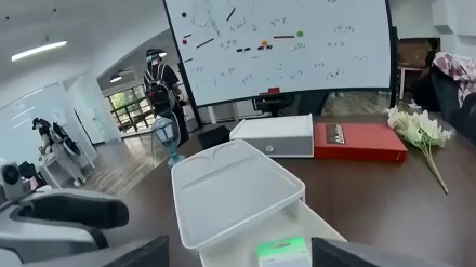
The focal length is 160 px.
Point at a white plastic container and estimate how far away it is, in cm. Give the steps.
Position in the image: (226, 188)
Endpoints: (177, 213), (276, 163)
Apparent size = sqrt((276 - 177)^2 + (213 - 163)^2) = 111 px
Physical size ≈ 20.3 cm
Depth = focal length * physical size / apparent size = 160 * 20.3 / 111 = 29.3 cm
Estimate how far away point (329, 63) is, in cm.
67.5
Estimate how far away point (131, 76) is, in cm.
384.0
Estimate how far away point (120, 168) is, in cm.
281.3
